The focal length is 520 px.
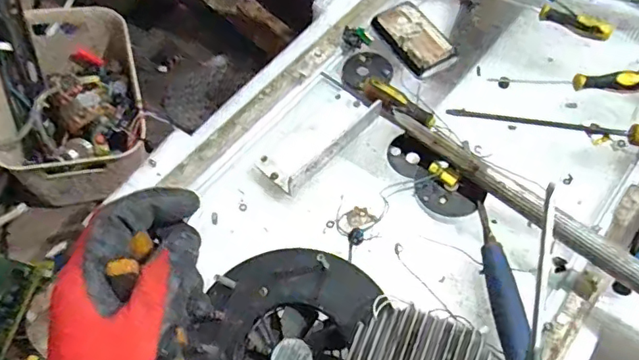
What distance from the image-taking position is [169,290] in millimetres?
282

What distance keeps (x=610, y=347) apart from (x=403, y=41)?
1.376 ft

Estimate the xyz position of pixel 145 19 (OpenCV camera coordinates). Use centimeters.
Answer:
(-35.1, -32.5, 111.5)

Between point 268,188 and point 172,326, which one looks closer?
point 172,326

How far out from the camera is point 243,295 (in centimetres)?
42.2

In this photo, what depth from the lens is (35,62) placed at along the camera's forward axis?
86.5 cm

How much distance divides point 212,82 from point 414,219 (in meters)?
0.550

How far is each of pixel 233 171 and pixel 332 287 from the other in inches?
7.03

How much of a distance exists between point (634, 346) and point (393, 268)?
30.4 cm

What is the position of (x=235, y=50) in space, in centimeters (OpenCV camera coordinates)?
(-16.8, -26.3, 110.3)

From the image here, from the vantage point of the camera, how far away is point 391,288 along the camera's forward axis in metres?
0.471

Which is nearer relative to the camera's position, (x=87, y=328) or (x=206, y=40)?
(x=87, y=328)

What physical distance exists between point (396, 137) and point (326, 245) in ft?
0.460

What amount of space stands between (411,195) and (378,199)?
34 mm

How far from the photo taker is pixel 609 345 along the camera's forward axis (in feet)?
1.856

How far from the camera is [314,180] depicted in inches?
20.53

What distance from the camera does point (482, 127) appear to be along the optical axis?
0.557 metres

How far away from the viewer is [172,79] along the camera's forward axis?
0.964 meters

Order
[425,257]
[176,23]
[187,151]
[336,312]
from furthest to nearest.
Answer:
[176,23]
[187,151]
[425,257]
[336,312]

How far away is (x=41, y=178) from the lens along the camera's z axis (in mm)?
756

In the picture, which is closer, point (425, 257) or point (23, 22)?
point (425, 257)

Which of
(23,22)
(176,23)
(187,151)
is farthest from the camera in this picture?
(176,23)

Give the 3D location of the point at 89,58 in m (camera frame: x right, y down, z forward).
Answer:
(-0.386, -0.204, 0.931)
